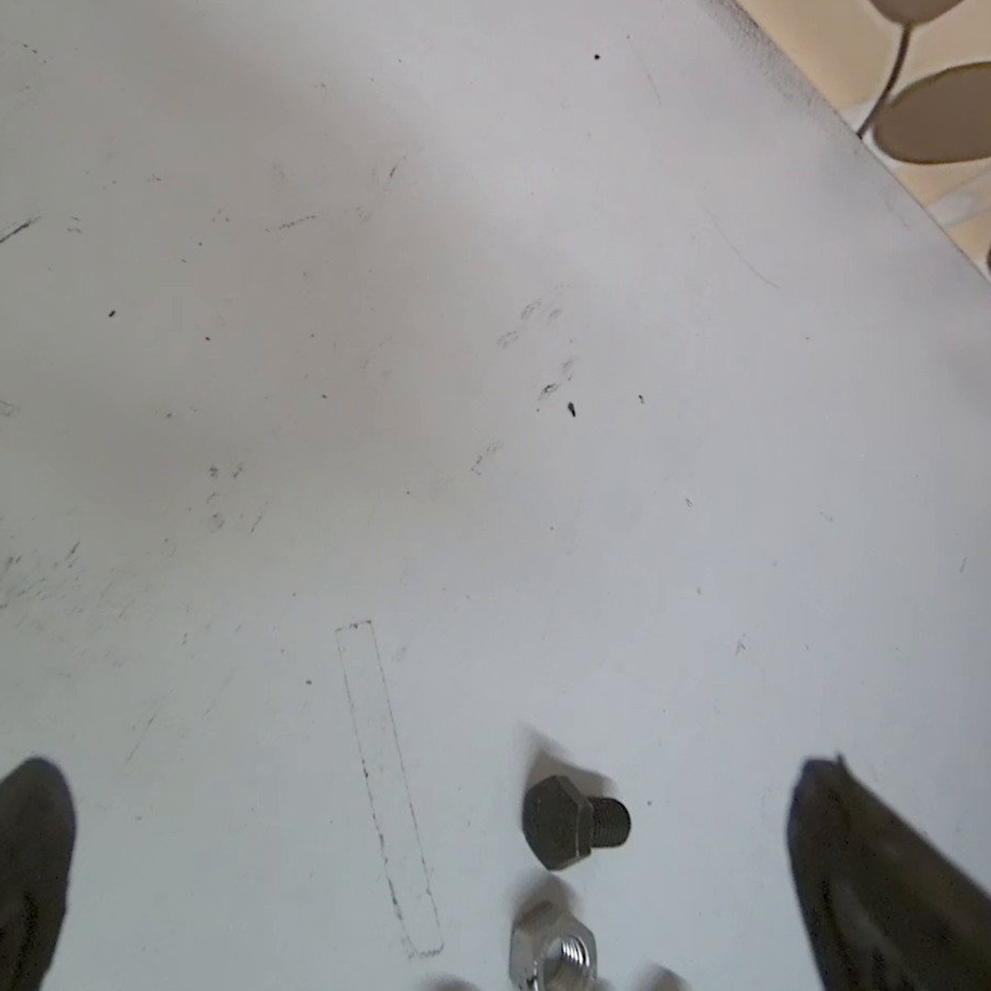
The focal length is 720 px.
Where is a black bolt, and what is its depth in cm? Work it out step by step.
Location: (569, 820)
Opposite edges: (525, 835), (615, 799)
Size in the image = sqrt((615 - 525)**2 + (835 - 799)**2) = 97 px
True size ~ 3.1 cm
Distance = focal length * true size / size in the image = 720 * 3.1 / 97 = 23.0 cm
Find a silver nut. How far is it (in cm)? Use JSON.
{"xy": [555, 942], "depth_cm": 21.7}
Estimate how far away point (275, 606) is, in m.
0.21
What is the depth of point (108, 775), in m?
0.18
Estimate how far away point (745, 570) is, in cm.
30.7
